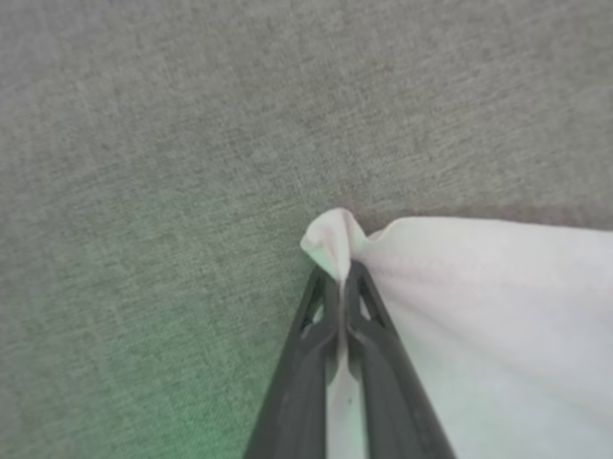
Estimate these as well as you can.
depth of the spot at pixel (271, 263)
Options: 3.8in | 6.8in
3.8in
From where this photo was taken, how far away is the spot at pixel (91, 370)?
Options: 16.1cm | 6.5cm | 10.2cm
10.2cm
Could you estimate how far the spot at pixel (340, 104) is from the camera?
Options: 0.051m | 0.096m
0.096m
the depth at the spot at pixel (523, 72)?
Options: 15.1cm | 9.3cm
9.3cm
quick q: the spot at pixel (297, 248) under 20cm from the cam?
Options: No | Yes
Yes
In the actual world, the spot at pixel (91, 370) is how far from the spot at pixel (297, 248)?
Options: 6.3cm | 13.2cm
6.3cm
